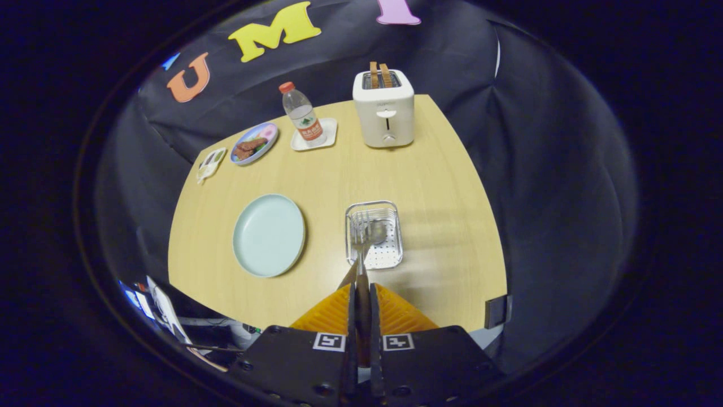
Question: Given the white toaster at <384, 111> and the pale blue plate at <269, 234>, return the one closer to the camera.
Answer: The white toaster.

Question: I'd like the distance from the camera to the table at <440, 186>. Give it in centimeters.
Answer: 36.6 cm.

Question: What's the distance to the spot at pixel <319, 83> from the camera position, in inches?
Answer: 21.7 in.

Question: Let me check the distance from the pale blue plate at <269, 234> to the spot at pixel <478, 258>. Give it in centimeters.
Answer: 44.2 cm.

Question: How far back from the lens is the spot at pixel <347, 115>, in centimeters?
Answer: 52.2 cm.

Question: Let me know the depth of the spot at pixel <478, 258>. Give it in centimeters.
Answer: 28.4 cm.

